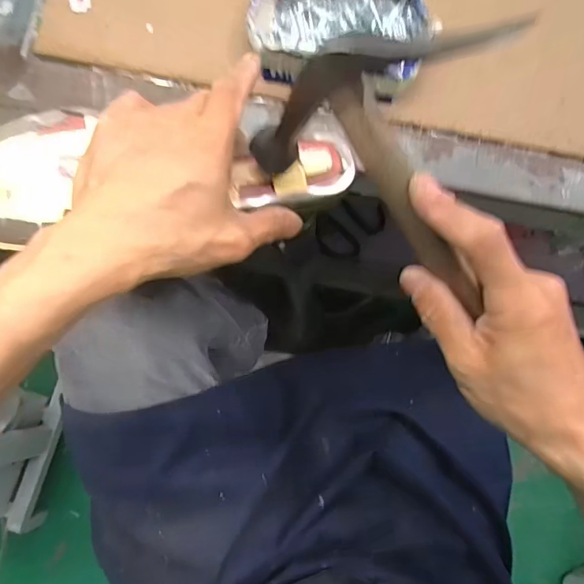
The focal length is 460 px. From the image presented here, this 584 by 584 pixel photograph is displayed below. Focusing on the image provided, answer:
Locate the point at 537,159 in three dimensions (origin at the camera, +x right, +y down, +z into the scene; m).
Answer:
(0.183, -0.097, 0.344)

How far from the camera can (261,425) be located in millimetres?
392

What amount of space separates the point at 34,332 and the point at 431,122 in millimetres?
300

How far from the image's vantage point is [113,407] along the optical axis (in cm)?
32.6

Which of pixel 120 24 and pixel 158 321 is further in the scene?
pixel 120 24

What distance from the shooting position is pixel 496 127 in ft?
1.145

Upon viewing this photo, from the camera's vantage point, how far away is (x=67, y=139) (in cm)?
28.1

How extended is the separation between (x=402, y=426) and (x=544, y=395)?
11.09 inches

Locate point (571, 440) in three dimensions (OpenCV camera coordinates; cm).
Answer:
(13.5, 7.2, 21.0)

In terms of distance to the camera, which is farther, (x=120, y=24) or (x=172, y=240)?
(x=120, y=24)

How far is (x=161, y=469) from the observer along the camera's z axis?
0.341 meters

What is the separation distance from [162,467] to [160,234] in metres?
0.198

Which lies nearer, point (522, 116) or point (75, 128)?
point (75, 128)

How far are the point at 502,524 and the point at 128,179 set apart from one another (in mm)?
494

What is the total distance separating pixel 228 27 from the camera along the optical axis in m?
0.373

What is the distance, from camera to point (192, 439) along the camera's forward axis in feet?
1.152

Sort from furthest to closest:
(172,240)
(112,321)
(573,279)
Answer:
(573,279), (112,321), (172,240)

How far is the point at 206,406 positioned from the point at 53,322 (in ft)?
0.572

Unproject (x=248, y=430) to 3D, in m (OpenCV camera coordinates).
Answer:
(-0.036, 0.119, 0.381)

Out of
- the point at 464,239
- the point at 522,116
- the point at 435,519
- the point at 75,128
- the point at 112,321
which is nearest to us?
the point at 464,239

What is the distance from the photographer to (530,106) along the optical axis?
352mm

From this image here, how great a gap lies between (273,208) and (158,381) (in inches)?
5.95

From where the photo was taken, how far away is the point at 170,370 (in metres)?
0.340
